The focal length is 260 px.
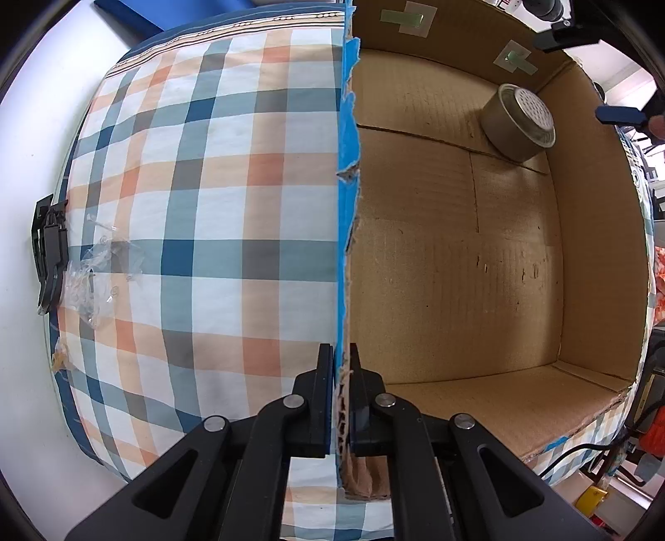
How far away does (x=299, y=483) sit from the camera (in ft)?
0.588

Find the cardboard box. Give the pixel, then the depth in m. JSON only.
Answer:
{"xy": [457, 258], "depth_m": 0.183}

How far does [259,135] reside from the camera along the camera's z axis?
0.183m

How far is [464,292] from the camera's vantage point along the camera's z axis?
7.14 inches

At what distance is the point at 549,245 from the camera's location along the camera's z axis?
0.187 metres

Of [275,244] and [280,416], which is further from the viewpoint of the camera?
[275,244]

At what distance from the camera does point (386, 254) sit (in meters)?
0.180

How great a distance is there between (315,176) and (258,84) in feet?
0.406

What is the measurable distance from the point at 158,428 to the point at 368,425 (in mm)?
237

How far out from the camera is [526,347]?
0.599ft

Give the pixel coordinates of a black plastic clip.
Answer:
(50,254)

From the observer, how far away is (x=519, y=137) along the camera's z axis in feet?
0.484

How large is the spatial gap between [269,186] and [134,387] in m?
0.230

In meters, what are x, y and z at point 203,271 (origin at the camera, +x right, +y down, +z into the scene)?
(-0.102, -0.008, 0.180)

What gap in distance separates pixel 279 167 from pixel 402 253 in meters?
0.117

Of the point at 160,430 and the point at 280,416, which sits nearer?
the point at 280,416

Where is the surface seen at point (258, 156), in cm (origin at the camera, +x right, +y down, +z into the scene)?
(-6.2, -10.2, 18.3)

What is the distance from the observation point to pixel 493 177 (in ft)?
0.617
